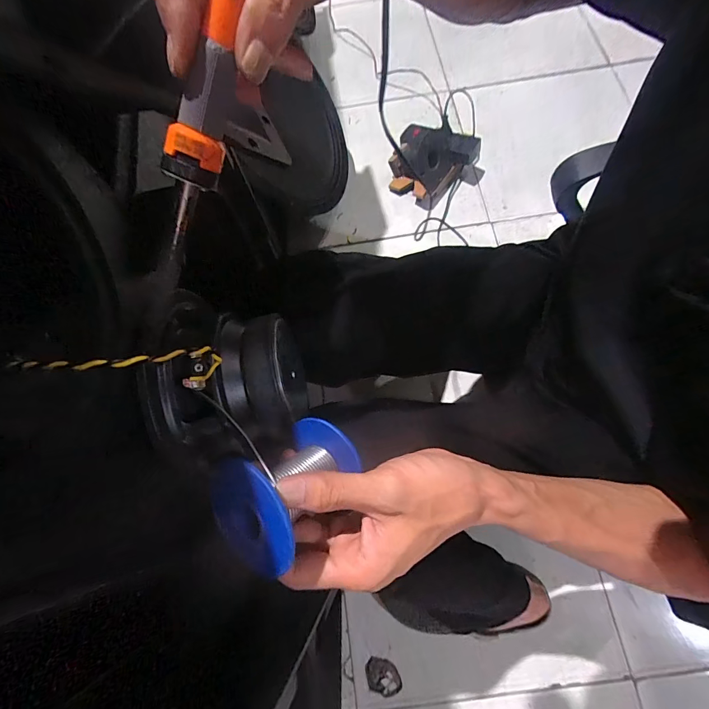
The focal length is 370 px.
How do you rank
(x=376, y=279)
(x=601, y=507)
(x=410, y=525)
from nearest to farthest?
(x=410, y=525) < (x=601, y=507) < (x=376, y=279)

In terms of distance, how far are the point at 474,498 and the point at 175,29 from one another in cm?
26.2

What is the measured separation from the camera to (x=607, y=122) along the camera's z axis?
922 mm

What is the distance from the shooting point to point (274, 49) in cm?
16.4

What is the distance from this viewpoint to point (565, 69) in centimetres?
90.3

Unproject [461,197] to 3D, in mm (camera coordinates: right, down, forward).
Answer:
(234, -341, 811)

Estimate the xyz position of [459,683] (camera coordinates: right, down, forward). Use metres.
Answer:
(0.153, 0.480, 0.543)

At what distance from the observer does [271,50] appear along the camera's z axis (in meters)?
0.164

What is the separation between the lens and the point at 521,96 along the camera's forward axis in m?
0.930

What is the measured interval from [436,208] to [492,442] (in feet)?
1.859

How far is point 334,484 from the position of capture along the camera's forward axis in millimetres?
196

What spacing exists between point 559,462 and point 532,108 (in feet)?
3.111

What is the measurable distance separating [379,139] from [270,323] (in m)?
0.739

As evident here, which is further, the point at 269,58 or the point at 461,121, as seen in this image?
the point at 461,121

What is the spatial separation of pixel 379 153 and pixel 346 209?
0.158 meters

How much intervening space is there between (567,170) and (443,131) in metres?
0.380

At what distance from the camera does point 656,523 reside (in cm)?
27.5

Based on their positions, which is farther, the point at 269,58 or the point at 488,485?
the point at 488,485

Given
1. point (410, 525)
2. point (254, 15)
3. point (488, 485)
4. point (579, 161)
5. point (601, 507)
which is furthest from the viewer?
point (579, 161)

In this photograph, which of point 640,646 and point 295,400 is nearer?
point 295,400

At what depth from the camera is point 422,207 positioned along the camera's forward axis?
807mm

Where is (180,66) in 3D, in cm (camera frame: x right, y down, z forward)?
(-7.3, -12.1, 15.7)

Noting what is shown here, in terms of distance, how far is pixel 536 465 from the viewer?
398mm
